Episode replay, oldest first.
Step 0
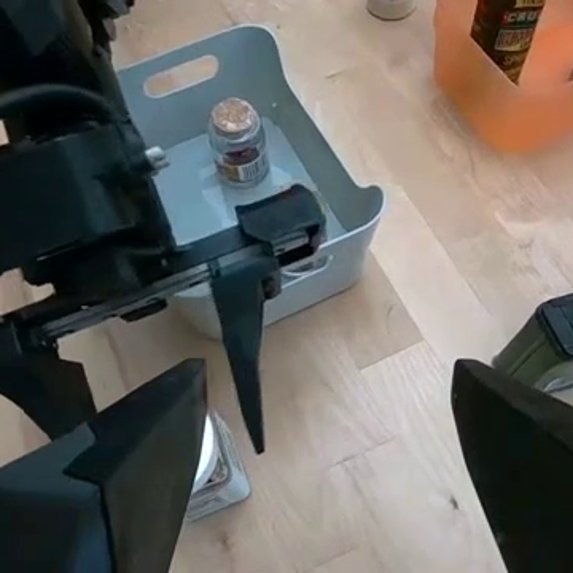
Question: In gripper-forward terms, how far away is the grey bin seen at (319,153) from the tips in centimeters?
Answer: 27.8

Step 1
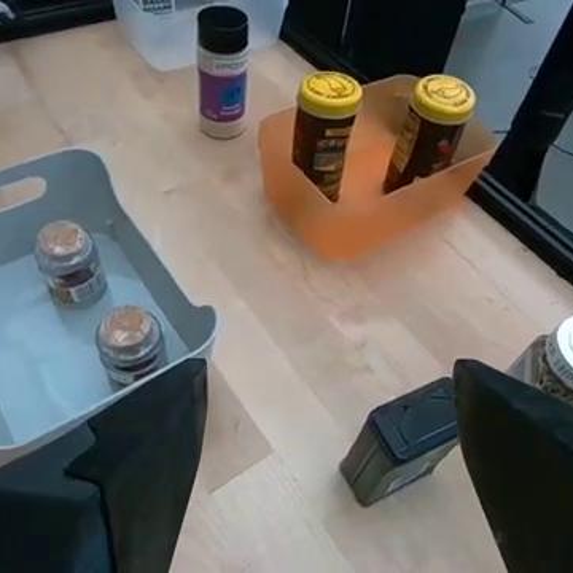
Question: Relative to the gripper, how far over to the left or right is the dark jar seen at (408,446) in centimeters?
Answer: 5.2 right

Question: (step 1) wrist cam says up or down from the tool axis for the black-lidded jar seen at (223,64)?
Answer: up

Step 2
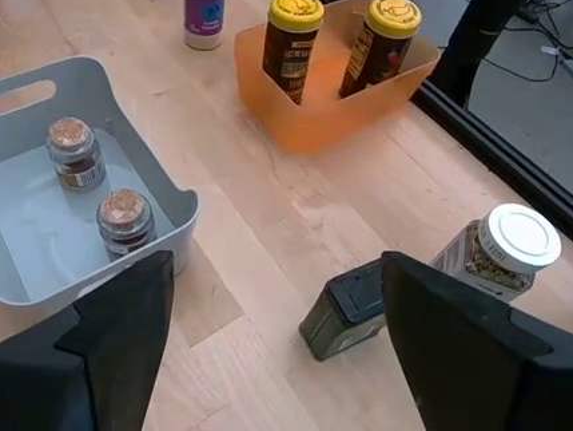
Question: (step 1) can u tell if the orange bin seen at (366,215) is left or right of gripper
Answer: right

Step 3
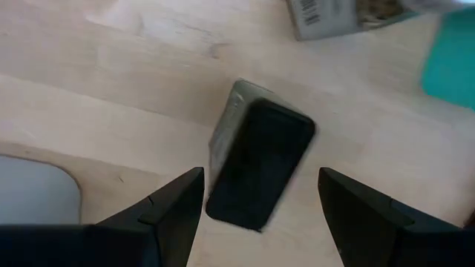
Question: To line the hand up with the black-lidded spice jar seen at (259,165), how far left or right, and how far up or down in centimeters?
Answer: 0.2 left, then 0.9 up

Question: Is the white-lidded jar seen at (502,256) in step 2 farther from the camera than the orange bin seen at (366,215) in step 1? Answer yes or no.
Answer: No

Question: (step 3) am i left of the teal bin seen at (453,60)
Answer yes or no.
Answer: Yes

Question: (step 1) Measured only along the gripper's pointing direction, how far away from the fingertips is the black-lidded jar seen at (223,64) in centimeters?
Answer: 39.8

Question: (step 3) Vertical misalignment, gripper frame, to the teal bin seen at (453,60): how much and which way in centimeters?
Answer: 4.6 up

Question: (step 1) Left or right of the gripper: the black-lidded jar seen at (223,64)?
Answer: left

